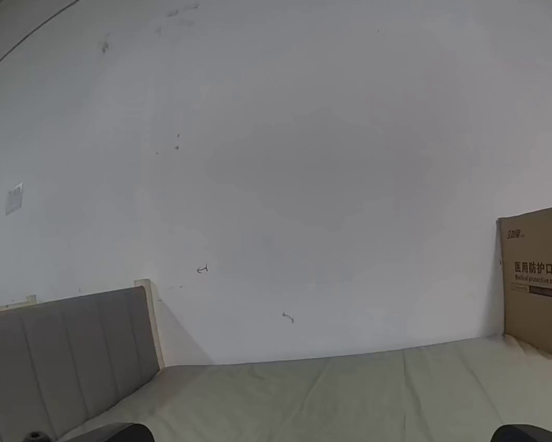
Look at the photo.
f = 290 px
| estimated 3D distance, the surface at column 461, row 277 to the surface at column 304, row 208 | 69.8 cm |
| more distant: the surface at column 228, row 288 or the surface at column 151, row 113 | the surface at column 151, row 113 |
| camera depth of the surface at column 439, row 79 | 113.3 cm |
| the surface at column 226, row 169 range from camera | 123.5 cm |
| depth to the surface at column 304, row 208 | 115.7 cm |
